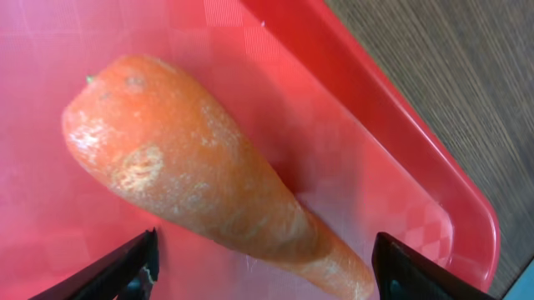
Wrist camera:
Okay, so there's the red tray at [356, 155]. Is the carrot at [154, 138] closer to the camera than that, or farther?

closer

How should the gripper move sideways to get away from the carrot at [154, 138]: to the left or to the right?

right

Which side of the frame must the red tray at [356, 155] be shifted toward so it is in line with the gripper?

left

